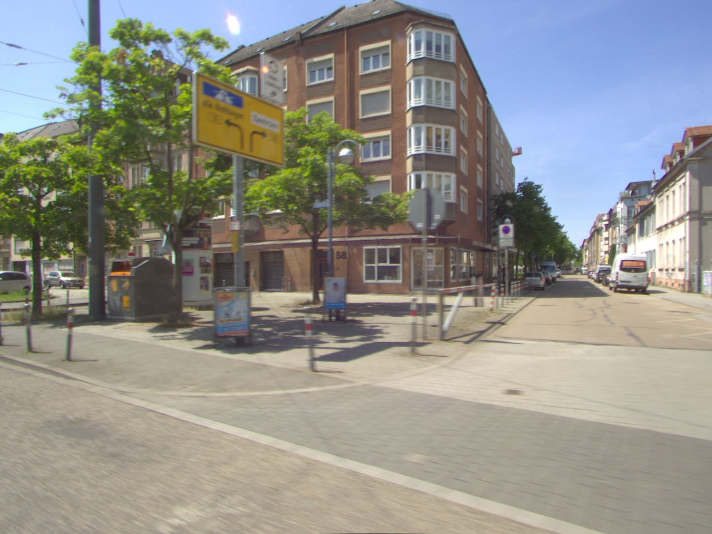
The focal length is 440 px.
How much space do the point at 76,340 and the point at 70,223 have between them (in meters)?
5.94

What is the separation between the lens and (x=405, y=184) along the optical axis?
87.4 feet

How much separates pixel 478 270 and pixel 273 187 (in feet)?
82.6

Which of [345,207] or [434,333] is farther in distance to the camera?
[345,207]

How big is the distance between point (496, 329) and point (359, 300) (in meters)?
11.0

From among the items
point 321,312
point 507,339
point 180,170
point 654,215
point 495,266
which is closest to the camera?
point 507,339

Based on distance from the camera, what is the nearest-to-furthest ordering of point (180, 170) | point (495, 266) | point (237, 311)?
point (237, 311) → point (180, 170) → point (495, 266)

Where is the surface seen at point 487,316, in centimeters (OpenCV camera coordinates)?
(434, 155, 1416)

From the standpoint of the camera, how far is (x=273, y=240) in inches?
1225

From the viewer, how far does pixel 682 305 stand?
64.2ft

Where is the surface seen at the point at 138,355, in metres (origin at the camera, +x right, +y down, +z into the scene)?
(-3.88, 1.53, 7.95)

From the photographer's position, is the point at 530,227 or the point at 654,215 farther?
the point at 654,215

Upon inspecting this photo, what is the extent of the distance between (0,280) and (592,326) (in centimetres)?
3443

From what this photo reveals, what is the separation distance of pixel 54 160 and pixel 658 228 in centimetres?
4204

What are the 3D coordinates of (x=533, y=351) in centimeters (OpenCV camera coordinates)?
(337, 153, 813)

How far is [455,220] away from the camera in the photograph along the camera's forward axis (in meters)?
26.3

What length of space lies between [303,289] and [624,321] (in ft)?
68.3

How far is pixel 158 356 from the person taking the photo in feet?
25.9

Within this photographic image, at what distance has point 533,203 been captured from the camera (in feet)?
117

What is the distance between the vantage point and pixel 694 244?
2700 cm

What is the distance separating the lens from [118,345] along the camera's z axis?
349 inches

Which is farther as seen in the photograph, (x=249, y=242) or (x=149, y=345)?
(x=249, y=242)

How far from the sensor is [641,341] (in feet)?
29.5
